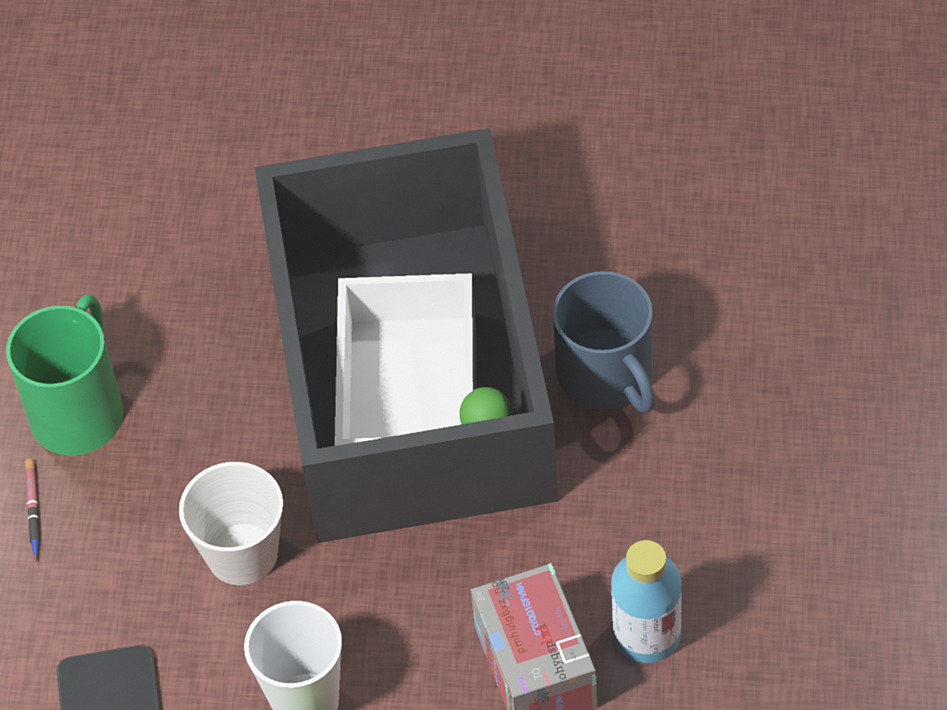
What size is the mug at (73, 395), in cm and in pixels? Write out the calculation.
Actual size: about 12.6 cm
Opposite edges: (46, 308), (91, 450)
Size in pixels = sqrt((91 - 46)^2 + (450 - 308)^2) = 149 px
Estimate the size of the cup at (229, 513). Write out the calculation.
Actual size: about 9.6 cm
Opposite edges: (223, 580), (235, 463)
Size in pixels = sqrt((235 - 223)^2 + (580 - 463)^2) = 118 px
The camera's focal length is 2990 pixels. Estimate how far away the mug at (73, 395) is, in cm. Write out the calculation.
Depth = focal length * actual size / size in pixels = 2990 * 12.6 / 149 = 252.8 cm
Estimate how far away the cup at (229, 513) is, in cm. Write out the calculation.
Depth = focal length * actual size / size in pixels = 2990 * 9.6 / 118 = 243.3 cm
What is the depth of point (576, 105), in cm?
267.3
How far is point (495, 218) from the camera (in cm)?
245.9
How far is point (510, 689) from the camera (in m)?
2.279
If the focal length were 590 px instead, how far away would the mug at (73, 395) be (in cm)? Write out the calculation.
Depth = focal length * actual size / size in pixels = 590 * 12.6 / 149 = 49.9 cm
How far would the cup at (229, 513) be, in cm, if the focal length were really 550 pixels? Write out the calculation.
Depth = focal length * actual size / size in pixels = 550 * 9.6 / 118 = 44.7 cm
